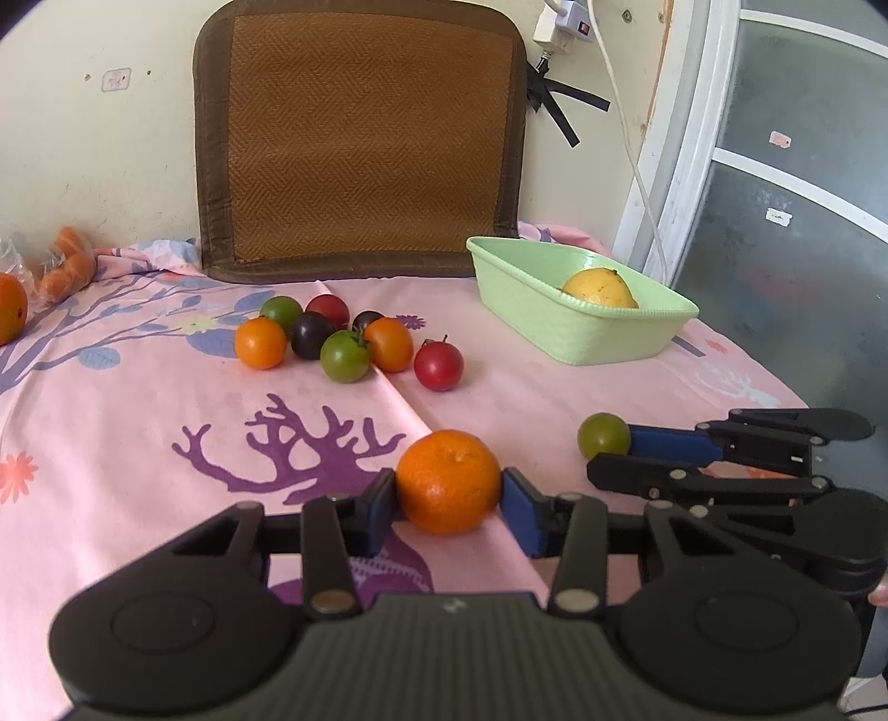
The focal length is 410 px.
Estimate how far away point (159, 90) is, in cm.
25.6
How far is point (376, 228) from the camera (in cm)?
44.7
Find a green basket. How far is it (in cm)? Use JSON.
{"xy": [578, 339], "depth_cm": 27.5}
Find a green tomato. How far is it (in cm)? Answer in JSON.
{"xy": [603, 437], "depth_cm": 18.8}
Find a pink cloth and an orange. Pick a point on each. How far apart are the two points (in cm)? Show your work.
Pink cloth: pixel (139, 422), depth ≈ 16.3 cm
Orange: pixel (448, 481), depth ≈ 13.9 cm
Difference in the image plane ≈ 15.7 cm
Depth difference = 16.3 − 13.9 = 2.4 cm
Straight-line distance = √(difference in the image plane² + depth difference²) = √(15.7² + 2.4²) = 15.9 cm
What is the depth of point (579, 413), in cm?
24.3
